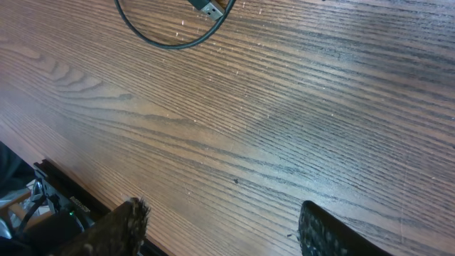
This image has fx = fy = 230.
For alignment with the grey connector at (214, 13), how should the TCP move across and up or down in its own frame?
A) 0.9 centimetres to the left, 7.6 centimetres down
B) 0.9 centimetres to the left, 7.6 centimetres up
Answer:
B)
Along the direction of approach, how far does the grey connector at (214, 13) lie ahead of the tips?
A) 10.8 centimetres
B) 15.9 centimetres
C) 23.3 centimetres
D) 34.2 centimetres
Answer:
A)
